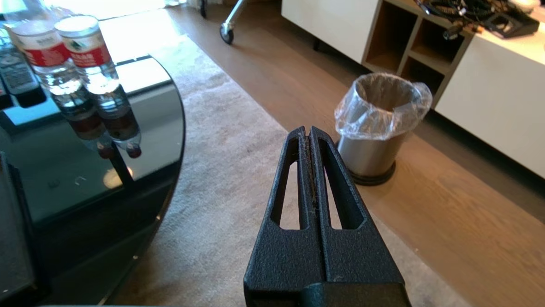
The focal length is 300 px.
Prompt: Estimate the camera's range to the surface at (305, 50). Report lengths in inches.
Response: Estimated at 62.8in.

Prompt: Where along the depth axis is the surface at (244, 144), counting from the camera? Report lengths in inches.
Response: Maybe 44.2in.

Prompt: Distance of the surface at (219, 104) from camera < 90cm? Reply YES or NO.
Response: NO.

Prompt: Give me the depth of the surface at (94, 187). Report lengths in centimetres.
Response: The surface at (94, 187) sits about 44.6cm away.

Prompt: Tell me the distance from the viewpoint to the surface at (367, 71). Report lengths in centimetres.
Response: Its depth is about 148.2cm.

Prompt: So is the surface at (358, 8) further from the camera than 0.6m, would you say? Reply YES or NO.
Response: YES.

